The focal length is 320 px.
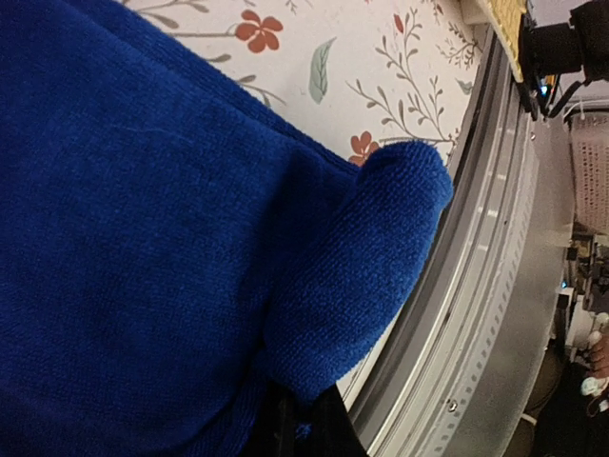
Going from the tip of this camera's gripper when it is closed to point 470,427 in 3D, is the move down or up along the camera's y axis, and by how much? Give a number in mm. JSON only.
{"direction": "down", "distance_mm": 151}

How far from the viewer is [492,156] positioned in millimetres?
217

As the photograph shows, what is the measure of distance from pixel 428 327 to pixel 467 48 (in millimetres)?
195

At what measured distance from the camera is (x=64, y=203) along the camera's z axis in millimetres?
60

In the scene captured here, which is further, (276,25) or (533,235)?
(533,235)

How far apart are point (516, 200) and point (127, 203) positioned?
0.977ft

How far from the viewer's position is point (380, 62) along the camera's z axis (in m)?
0.13

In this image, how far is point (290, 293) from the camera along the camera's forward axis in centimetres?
8.0

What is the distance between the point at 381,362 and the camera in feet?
0.57

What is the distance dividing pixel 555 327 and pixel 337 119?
77.7cm

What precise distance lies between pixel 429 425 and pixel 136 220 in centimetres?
22.6

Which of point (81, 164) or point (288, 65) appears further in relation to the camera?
point (288, 65)

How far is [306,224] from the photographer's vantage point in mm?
95

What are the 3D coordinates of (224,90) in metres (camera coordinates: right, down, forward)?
(-0.022, -0.038, 0.087)

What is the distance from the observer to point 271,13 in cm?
9.9

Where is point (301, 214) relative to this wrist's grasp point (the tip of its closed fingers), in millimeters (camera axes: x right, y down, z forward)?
(0, -55, 1)

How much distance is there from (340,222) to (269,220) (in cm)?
2.3

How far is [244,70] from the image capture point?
0.313ft

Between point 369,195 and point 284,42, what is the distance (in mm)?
68

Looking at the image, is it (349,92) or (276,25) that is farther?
(349,92)

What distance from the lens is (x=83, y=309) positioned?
64 millimetres

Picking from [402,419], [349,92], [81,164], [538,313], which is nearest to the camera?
[81,164]

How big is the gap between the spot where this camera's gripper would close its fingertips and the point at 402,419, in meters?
0.12

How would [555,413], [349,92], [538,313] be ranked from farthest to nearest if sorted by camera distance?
[555,413]
[538,313]
[349,92]

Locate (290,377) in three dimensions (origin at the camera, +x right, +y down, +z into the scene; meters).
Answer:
(-0.003, 0.039, 0.076)

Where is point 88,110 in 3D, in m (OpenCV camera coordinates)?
(-0.049, -0.026, 0.061)

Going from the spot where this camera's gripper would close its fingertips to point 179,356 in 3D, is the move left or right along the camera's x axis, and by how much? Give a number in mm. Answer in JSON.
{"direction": "left", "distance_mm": 34}
